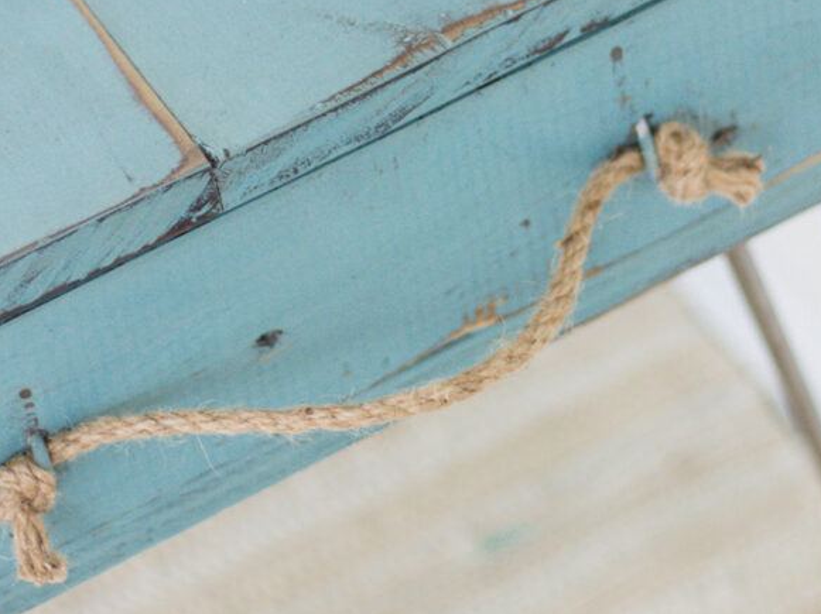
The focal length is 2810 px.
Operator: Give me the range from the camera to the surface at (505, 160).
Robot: Close to 29.2 inches.
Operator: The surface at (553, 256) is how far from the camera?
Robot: About 30.3 inches from the camera.
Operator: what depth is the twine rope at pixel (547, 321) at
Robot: 29.0 inches or so.
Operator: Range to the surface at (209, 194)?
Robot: Around 27.5 inches.
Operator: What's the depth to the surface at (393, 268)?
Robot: The surface at (393, 268) sits about 29.3 inches away.
